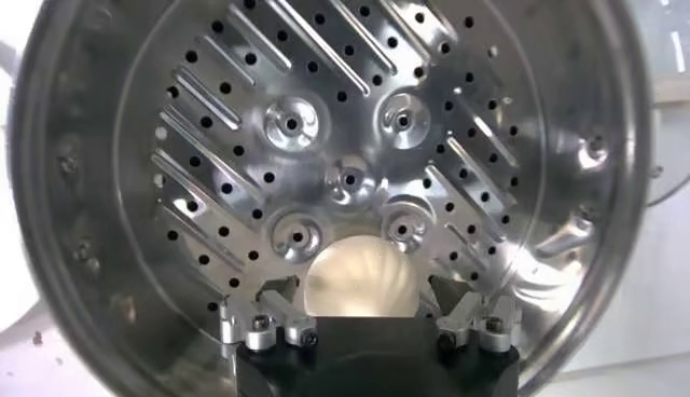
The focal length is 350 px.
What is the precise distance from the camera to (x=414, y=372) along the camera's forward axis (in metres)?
0.13

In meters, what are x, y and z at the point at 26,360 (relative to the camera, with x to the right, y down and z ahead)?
(-0.339, 0.168, 0.369)

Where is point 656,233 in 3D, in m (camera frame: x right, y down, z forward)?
(0.425, 0.046, 0.485)

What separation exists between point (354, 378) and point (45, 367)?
42.4cm

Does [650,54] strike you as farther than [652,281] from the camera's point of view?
No

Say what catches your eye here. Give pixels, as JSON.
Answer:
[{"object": "baozi", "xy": [357, 278]}]

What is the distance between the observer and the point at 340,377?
0.418ft

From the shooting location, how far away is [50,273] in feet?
0.51

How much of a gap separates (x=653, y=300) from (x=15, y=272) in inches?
31.11

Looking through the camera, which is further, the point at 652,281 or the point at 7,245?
the point at 652,281

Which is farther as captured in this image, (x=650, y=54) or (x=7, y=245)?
(x=650, y=54)

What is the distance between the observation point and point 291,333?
146 mm

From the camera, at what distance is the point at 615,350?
19.65 inches

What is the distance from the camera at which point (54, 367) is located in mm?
375

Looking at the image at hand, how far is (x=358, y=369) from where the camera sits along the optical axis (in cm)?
13.1

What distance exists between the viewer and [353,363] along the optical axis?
0.442 feet

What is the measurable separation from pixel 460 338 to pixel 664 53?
0.50m

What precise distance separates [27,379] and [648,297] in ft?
2.58
